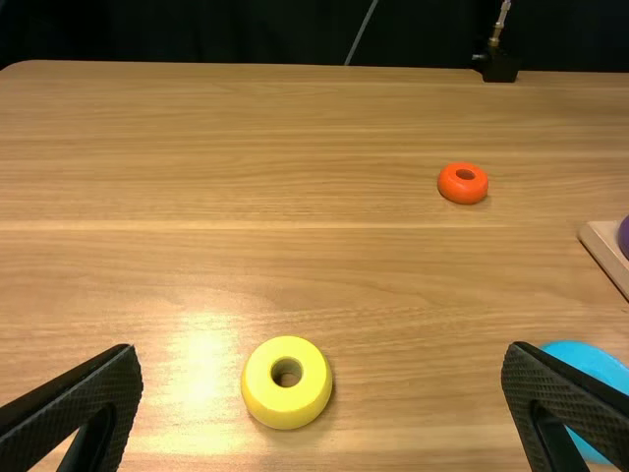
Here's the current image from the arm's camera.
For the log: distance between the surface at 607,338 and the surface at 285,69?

491 mm

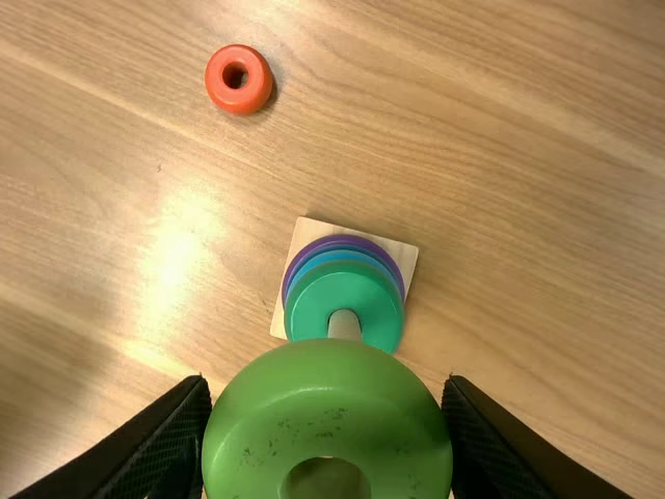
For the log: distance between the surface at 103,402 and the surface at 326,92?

285 mm

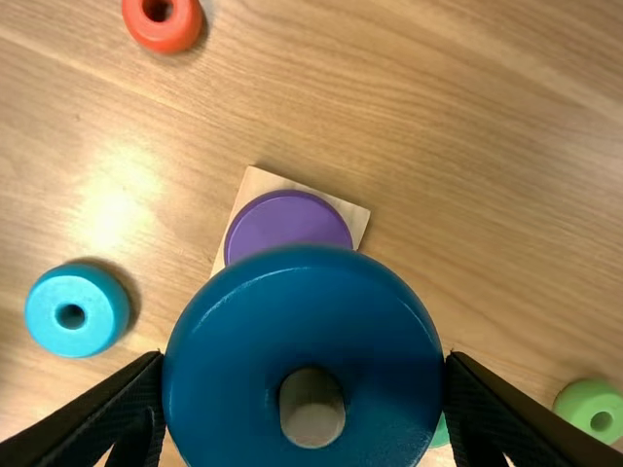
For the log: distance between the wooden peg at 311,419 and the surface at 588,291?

303 mm

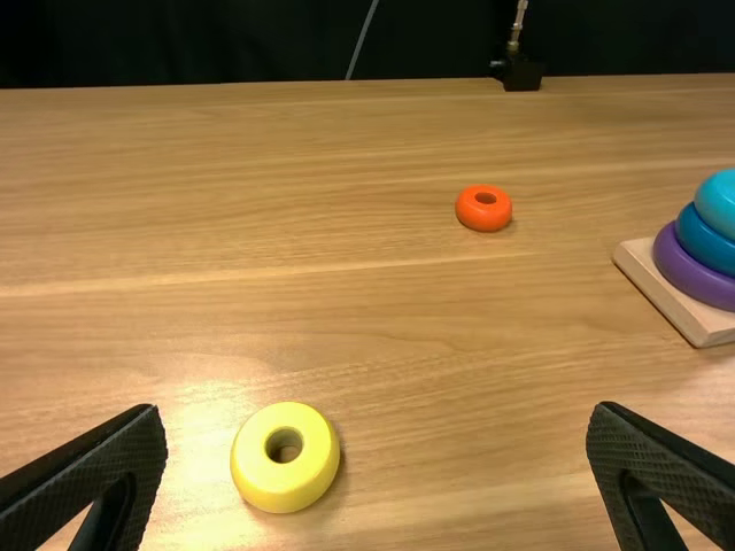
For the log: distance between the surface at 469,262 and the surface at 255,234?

158 mm

